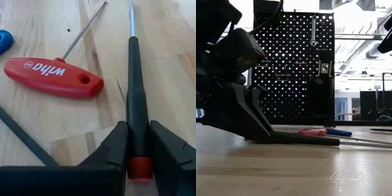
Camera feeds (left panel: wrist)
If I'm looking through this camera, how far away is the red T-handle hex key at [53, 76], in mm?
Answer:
about 125 mm
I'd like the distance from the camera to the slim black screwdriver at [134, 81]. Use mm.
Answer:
about 118 mm
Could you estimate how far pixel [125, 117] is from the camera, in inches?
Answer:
about 4.5 in
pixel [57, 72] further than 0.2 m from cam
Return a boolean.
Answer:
false
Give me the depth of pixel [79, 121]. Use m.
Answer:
about 0.120 m
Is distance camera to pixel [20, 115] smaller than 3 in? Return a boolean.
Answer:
false
